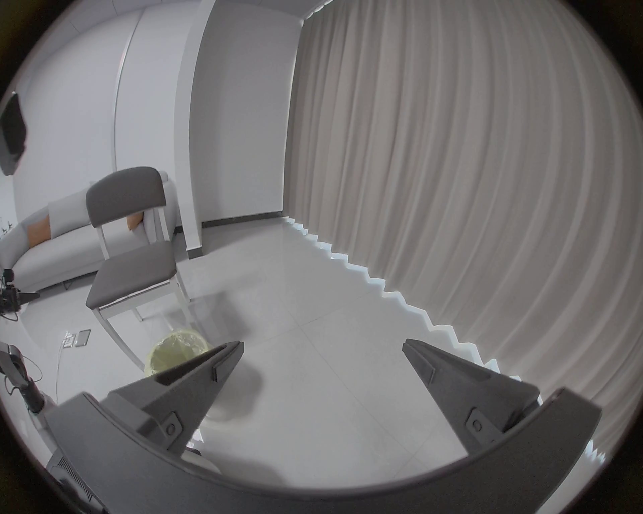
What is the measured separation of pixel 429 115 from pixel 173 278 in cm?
145.7

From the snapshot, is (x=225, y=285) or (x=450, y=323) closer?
(x=450, y=323)

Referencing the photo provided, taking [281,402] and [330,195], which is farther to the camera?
[330,195]

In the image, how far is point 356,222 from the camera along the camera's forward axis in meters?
1.33

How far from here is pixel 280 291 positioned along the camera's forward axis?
1.12m

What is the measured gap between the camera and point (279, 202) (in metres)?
2.35

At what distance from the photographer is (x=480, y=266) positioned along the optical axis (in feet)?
2.17

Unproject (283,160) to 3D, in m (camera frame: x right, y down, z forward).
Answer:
(-0.503, -1.281, 2.087)

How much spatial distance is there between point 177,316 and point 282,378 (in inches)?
28.12

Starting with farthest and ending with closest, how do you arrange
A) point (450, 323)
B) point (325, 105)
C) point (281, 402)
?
point (325, 105)
point (450, 323)
point (281, 402)

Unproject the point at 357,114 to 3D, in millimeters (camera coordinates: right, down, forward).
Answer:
(271, -1068, 1055)

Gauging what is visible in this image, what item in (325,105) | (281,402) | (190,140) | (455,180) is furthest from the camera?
(325,105)

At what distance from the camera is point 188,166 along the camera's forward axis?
39.69 inches

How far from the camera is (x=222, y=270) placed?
1.24m

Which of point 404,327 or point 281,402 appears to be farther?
point 404,327

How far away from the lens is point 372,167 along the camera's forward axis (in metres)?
1.10

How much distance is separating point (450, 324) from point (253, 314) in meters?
1.17

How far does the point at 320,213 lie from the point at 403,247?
0.97 metres

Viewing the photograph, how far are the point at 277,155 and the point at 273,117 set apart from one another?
48.7 cm

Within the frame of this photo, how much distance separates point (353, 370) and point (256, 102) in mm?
2634

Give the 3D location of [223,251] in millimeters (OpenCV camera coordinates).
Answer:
(-916, -60, 1493)

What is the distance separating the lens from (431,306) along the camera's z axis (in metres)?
0.96

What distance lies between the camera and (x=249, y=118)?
5.253 ft
